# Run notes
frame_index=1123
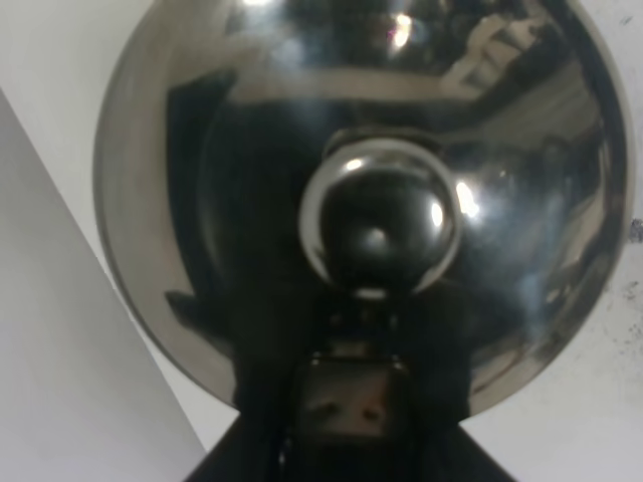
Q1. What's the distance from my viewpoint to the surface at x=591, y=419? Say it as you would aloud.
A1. Two hundred fifty-two millimetres

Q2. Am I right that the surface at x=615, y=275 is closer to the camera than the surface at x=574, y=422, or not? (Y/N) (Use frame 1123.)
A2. Y

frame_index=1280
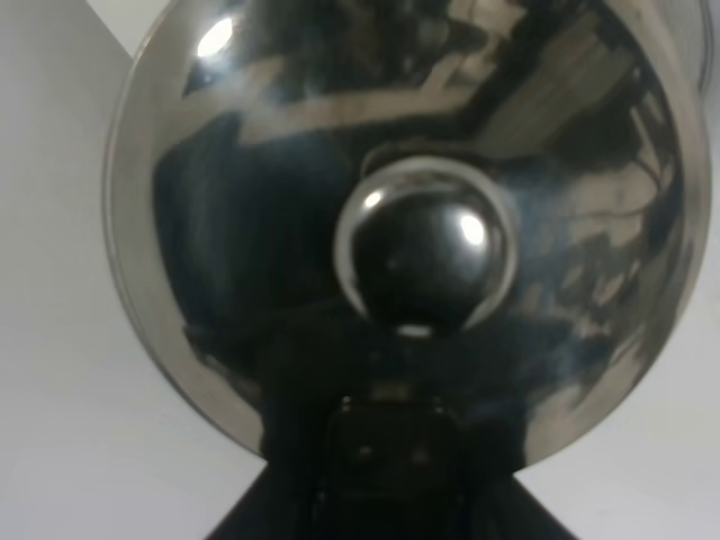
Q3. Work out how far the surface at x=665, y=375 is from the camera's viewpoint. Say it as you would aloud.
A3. Two hundred eighty-five millimetres

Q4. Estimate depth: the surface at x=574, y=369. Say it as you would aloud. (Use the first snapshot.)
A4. Two hundred forty-two millimetres

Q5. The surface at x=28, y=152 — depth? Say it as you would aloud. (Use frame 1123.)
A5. Three hundred thirty-four millimetres

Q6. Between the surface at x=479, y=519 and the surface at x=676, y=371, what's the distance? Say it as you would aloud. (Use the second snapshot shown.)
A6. Two hundred twenty-one millimetres

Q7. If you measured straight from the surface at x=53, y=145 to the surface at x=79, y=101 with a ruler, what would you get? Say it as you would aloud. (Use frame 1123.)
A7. Forty-one millimetres

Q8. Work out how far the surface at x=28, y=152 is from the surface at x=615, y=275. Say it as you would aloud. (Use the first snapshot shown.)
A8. Two hundred ninety-five millimetres

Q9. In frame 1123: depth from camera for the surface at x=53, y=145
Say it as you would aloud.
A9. Three hundred seventeen millimetres

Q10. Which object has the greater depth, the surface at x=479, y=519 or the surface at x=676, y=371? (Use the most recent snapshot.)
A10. The surface at x=676, y=371

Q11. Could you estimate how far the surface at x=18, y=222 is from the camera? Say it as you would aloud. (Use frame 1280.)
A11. Three hundred ninety-six millimetres

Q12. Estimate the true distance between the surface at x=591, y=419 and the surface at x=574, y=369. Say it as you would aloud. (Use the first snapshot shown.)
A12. Twenty-seven millimetres

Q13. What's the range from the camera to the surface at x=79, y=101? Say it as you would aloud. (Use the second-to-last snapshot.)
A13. Two hundred eighty-nine millimetres

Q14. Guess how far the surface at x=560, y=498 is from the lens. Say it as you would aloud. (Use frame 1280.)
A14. Three hundred ninety-eight millimetres

